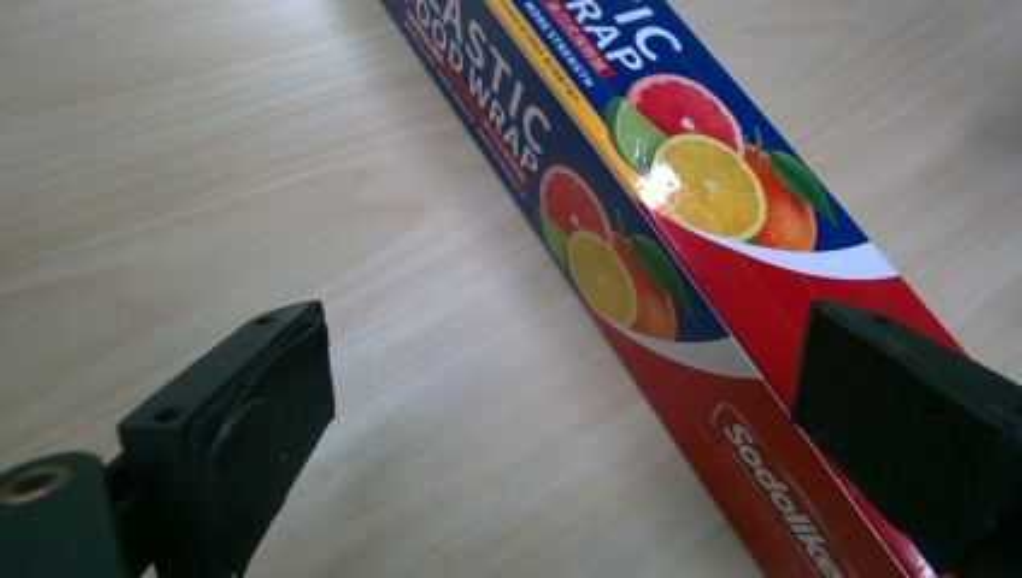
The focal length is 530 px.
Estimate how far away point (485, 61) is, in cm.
15.7
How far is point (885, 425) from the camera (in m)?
0.07
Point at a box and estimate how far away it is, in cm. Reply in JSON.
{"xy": [697, 232], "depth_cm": 12.5}
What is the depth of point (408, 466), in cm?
14.2
